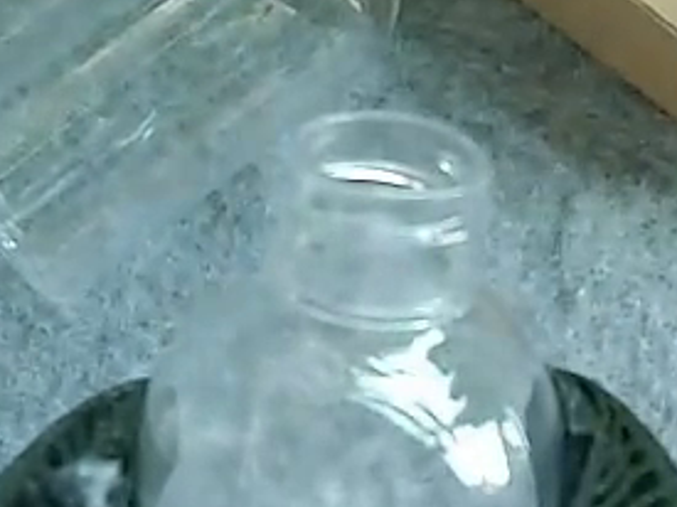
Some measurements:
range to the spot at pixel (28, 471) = 107mm
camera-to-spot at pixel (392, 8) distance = 244mm
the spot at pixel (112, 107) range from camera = 236mm
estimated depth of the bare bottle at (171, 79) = 237mm
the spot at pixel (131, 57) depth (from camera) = 237mm
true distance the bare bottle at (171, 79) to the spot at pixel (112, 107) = 14mm
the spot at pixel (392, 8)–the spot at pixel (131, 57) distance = 58mm
